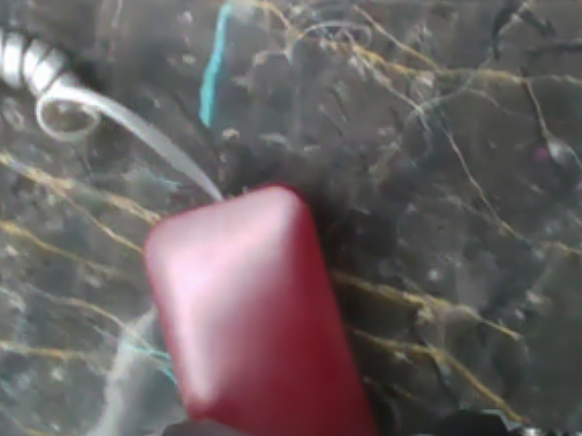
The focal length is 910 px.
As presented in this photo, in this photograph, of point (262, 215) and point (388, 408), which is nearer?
point (262, 215)

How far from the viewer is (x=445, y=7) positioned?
238 millimetres

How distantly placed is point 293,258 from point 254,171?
3.2cm

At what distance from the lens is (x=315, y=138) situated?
0.25 meters

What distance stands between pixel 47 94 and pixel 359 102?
0.266ft

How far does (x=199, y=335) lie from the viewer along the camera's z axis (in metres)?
0.24

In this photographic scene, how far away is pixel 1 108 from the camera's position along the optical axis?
0.838ft

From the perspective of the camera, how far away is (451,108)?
0.25 meters

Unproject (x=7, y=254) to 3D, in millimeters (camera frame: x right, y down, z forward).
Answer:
(-81, 10, 270)

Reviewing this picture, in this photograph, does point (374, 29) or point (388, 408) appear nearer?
point (374, 29)

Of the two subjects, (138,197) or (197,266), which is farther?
(138,197)

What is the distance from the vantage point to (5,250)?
27.0cm

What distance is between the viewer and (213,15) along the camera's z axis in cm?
24.3

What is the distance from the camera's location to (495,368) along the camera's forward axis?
271 mm

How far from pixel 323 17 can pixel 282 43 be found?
0.043 feet

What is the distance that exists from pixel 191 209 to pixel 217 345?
36mm

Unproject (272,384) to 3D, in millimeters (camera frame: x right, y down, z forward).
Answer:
(-5, 44, 244)

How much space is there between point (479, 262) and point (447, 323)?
21mm

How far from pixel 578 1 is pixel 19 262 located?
17.2 centimetres

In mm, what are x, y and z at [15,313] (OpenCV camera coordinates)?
(-80, 28, 276)

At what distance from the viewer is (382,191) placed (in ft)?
0.84
